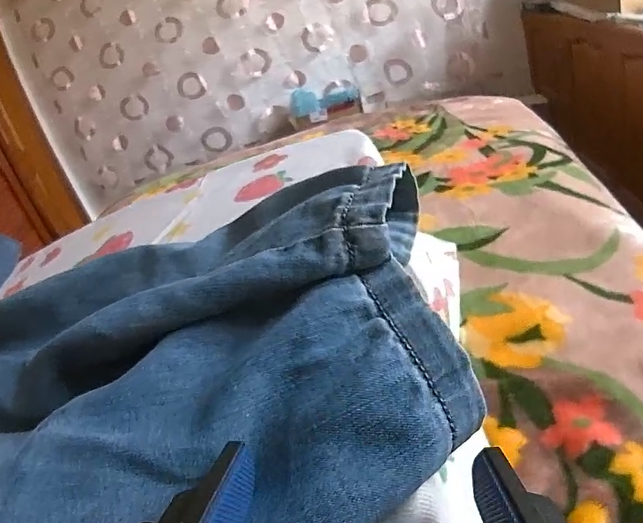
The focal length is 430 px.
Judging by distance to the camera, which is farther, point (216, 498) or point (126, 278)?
point (126, 278)

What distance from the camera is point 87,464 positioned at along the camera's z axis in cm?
11.1

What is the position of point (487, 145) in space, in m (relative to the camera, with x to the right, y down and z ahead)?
(0.384, -0.288, 0.957)

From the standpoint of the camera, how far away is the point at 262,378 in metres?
0.124

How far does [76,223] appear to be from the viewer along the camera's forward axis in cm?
215.2

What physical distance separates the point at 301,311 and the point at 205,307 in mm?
40

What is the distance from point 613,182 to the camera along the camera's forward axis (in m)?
1.328

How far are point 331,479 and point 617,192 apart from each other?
1.605 m

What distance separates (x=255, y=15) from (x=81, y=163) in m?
1.209

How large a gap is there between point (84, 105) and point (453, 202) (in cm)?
203.4

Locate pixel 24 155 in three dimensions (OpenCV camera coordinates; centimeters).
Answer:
(-153.4, -61.9, 182.0)

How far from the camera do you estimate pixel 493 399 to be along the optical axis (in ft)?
1.346

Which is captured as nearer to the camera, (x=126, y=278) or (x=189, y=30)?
(x=126, y=278)

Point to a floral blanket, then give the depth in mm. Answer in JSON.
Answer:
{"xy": [620, 379], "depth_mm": 367}

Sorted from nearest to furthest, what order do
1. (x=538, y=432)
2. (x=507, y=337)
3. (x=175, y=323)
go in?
(x=175, y=323), (x=538, y=432), (x=507, y=337)

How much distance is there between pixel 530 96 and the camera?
1843 millimetres

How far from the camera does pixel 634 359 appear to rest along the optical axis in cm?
38.0

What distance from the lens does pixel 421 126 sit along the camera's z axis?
118.1 centimetres
